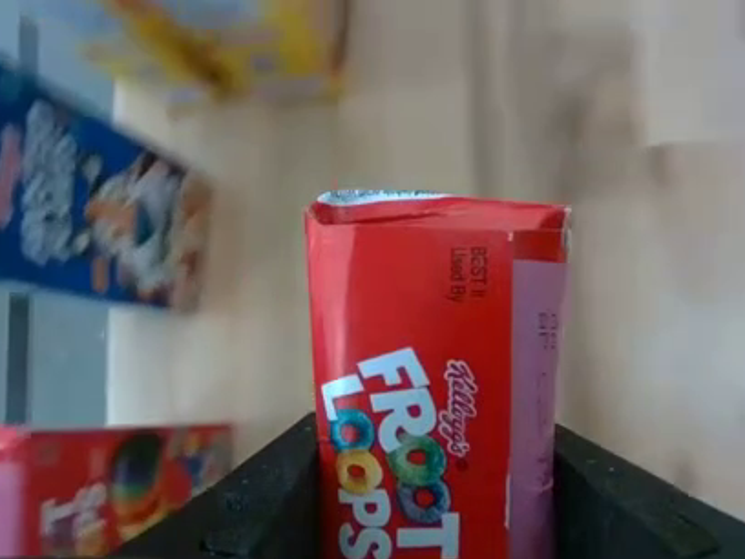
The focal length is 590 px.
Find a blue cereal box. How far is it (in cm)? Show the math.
Pixel: (35, 201)
Endpoints: (36, 284), (61, 96)
Apparent size = √((61 - 36)² + (284 - 96)²) = 190 px
True size ≈ 6.9 cm
Distance = focal length · true size / apparent size = 590 · 6.9 / 190 = 21.4 cm
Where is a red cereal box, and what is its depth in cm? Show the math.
Pixel: (437, 267)
Endpoints: (318, 422), (552, 425)
Apparent size = √((552 - 318)² + (425 - 422)²) = 234 px
True size ≈ 3.3 cm
Distance = focal length · true size / apparent size = 590 · 3.3 / 234 = 8.3 cm
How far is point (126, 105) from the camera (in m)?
0.32
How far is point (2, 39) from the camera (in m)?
1.65
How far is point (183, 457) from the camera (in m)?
0.24
